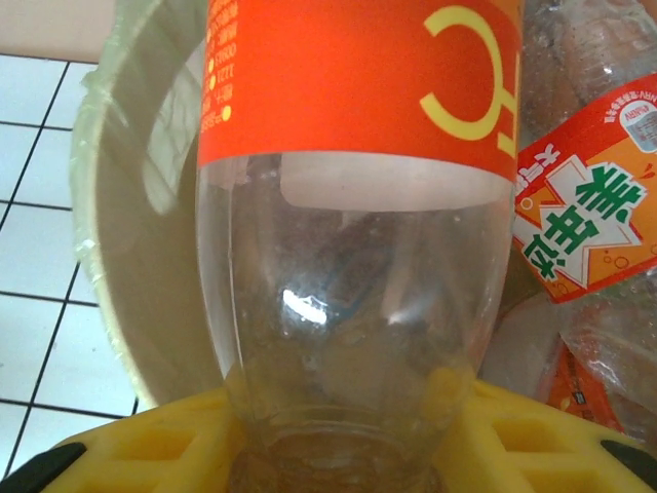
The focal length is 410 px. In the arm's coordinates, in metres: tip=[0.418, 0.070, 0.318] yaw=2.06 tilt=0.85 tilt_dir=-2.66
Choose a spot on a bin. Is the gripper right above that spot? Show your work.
Bin: at (104, 205)
Spot straight below the gripper: (337, 400)
Gap right in the image ≈ -0.068 m
Gap up in the image ≈ 0.055 m
Image right, in the arm's axes = (cos(yaw), sin(yaw)) = (cos(2.06), sin(2.06)) = (-0.470, 0.883)
Image up, in the arm's axes = (-sin(yaw), cos(yaw)) = (-0.883, -0.470)
Move = gap right * image right + gap up * image up = -0.068 * (-0.470, 0.883) + 0.055 * (-0.883, -0.470) = (-0.017, -0.086) m
New position = tip + move = (0.418, 0.070) + (-0.017, -0.086) = (0.401, -0.016) m
Distance to move = sqrt((-0.017)^2 + (-0.086)^2) = 0.088 m
Lined up (within 0.02 m)? 0.088 >= 0.02, so no
